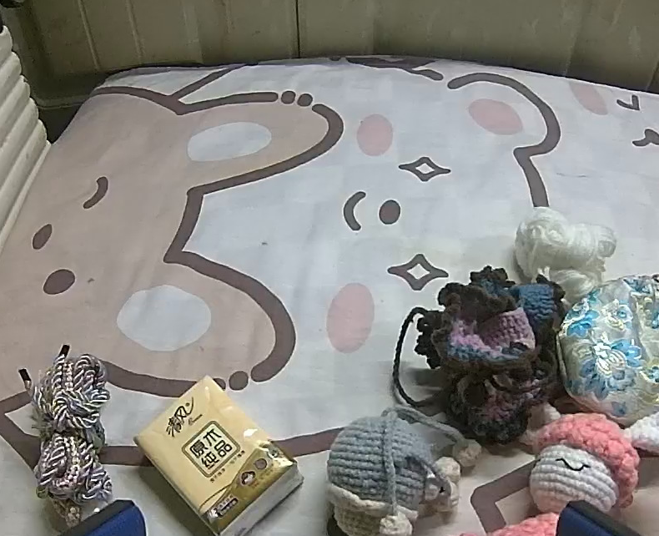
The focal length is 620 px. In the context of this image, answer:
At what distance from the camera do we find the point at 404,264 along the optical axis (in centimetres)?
40.4

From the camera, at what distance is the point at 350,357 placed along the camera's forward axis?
1.196ft

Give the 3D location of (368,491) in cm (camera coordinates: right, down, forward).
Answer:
(1.7, 10.0, 26.1)

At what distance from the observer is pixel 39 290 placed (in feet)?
1.381

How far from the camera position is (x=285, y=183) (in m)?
0.455

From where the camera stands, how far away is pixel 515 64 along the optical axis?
20.63 inches

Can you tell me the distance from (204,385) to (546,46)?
0.422 metres

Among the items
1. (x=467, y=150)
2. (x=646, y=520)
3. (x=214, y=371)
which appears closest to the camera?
(x=646, y=520)

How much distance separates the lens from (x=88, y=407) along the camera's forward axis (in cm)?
31.7

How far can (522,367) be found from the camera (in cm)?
29.0

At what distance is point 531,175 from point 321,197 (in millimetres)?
162

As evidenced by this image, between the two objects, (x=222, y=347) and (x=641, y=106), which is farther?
(x=641, y=106)

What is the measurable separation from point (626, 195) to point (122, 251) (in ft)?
1.269

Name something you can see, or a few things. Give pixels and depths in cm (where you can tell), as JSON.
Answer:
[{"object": "grey crochet toy", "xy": [382, 479], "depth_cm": 26.1}, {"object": "dark crochet pouch", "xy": [486, 354], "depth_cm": 29.2}, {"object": "cartoon-bear mat", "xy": [269, 220], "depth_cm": 43.5}, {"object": "blue floral pouch", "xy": [632, 358], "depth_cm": 29.0}, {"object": "pink crochet doll", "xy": [556, 498]}, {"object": "yellow tissue pack", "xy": [219, 471], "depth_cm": 28.6}]

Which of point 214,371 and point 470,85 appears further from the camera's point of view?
point 470,85

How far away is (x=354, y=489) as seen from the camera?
0.264 meters

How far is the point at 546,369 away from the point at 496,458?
0.060m

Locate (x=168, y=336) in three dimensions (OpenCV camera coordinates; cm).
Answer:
(-10.6, 4.3, 38.6)
